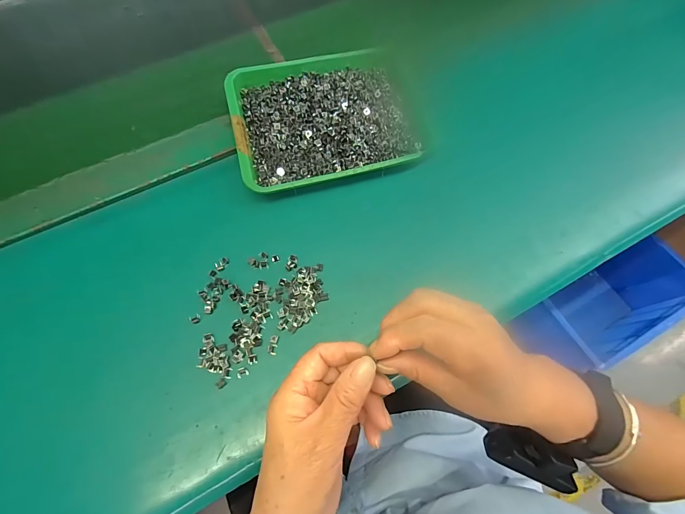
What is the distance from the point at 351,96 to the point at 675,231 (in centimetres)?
101.8

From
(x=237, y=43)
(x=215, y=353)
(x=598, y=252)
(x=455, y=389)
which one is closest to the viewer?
(x=455, y=389)

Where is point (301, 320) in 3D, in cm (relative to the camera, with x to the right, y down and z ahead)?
(-3.7, 5.8, 29.7)

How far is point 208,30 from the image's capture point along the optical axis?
0.531 m

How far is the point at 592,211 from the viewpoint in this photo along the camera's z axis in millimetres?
356

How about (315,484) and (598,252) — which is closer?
(315,484)

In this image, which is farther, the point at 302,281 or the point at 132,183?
the point at 132,183

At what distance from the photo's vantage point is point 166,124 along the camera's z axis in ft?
1.343

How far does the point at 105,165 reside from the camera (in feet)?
1.241

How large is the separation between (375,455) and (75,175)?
1.609 feet

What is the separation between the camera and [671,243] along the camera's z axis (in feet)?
2.931

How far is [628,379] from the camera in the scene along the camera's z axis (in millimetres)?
1103

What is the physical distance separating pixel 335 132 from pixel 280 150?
0.062 metres

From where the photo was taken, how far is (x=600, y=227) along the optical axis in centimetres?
33.6

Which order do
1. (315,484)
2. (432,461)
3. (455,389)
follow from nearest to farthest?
(315,484)
(455,389)
(432,461)

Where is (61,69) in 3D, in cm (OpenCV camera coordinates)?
(-39.1, -26.1, 45.7)

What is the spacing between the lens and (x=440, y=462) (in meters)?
0.376

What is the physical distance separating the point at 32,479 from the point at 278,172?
1.226ft

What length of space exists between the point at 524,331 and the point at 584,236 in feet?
2.067

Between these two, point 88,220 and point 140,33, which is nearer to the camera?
point 88,220

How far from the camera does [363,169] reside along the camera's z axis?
34.5 cm

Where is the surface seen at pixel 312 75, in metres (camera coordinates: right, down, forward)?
(-0.035, -0.214, 0.387)

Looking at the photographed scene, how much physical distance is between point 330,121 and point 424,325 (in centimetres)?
25.6
